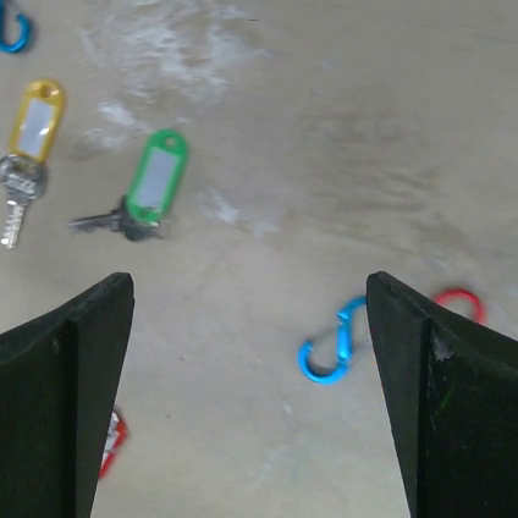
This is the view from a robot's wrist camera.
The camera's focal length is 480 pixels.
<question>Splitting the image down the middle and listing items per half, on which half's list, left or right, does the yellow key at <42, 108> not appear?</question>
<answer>right</answer>
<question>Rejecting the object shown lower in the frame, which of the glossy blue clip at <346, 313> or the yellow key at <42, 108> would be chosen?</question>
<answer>the yellow key</answer>
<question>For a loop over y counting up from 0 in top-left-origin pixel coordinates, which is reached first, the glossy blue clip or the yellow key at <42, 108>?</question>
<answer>the yellow key</answer>
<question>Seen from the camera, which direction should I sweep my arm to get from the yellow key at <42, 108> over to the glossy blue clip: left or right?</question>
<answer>right</answer>
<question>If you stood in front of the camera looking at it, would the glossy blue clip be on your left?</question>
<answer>yes</answer>
